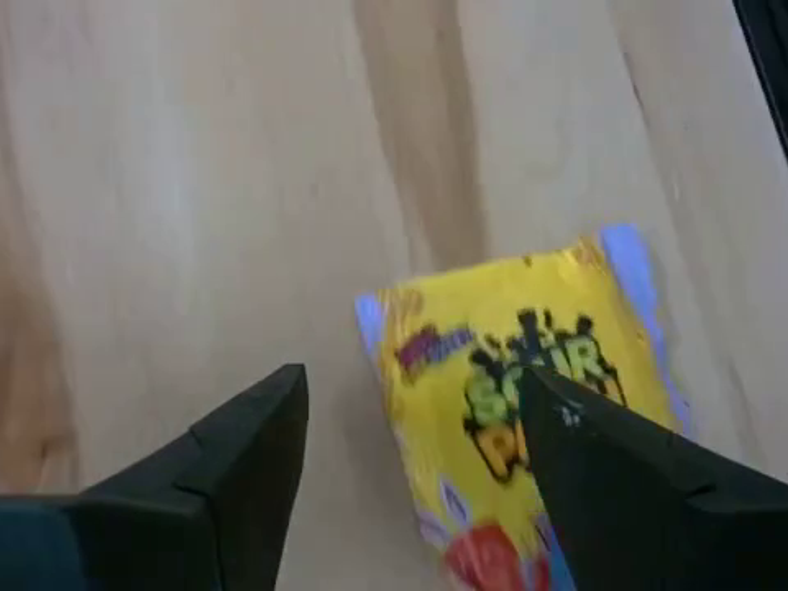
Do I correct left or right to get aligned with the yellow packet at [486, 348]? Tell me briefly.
The yellow packet at [486, 348] lies to the gripper's right.
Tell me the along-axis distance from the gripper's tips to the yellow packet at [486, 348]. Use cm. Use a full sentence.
The along-axis distance from the fingertips to the yellow packet at [486, 348] works out to 1.9 centimeters.
